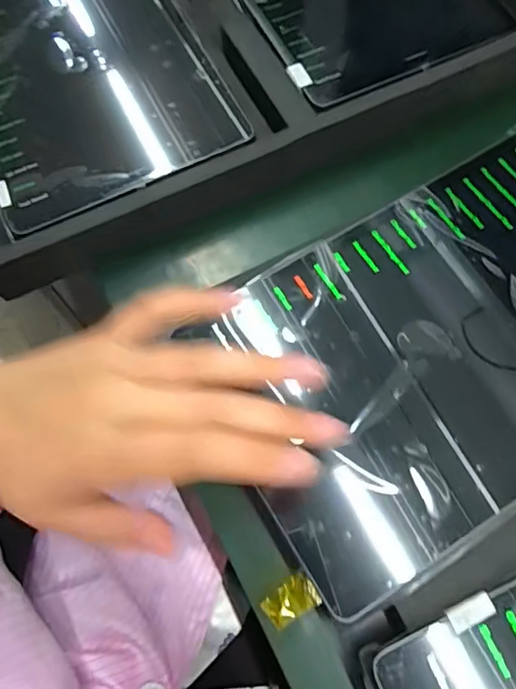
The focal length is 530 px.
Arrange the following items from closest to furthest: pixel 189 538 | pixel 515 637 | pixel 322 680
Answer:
1. pixel 515 637
2. pixel 322 680
3. pixel 189 538

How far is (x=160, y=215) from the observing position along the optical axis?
0.33m

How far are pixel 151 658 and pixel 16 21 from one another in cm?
44.7

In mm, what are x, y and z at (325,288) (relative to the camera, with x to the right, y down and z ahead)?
(38, -30, 293)

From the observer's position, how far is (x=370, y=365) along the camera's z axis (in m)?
0.27

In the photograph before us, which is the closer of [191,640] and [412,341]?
[412,341]

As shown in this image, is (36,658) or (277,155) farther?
(277,155)

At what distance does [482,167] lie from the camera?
31.8 centimetres

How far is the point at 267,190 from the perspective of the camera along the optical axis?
1.187 ft

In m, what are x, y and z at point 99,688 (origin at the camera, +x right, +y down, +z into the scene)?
(-0.089, 0.196, 0.304)

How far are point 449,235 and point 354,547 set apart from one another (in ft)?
0.59

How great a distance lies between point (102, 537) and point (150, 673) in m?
0.17

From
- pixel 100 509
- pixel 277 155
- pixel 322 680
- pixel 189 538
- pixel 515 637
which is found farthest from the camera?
pixel 189 538

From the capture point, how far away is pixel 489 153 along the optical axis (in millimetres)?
323

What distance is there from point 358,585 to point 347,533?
22mm

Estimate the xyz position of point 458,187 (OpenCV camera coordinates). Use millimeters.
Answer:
(121, -93, 316)

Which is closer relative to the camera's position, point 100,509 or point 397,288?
point 100,509

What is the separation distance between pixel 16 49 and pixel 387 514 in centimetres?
39.4

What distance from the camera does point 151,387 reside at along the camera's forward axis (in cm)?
20.5

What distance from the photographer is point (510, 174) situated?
31.4cm

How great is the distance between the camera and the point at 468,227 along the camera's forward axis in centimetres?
30.3

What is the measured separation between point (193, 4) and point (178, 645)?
0.47m

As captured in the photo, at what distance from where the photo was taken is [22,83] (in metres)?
0.38
